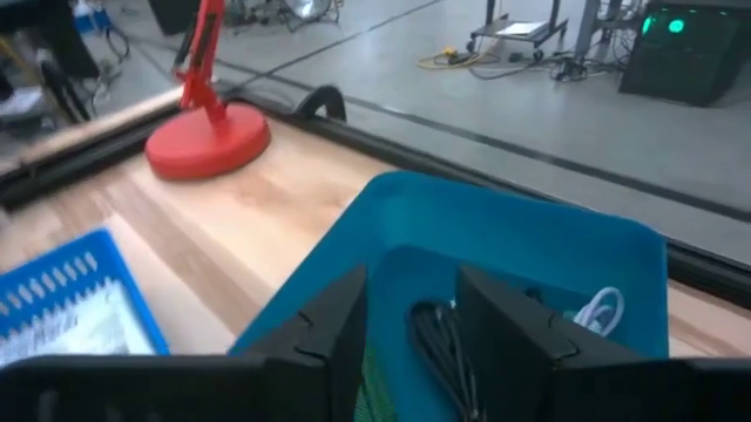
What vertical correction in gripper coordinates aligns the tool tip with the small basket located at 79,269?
3.3 inches down

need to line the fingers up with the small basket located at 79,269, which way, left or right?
left

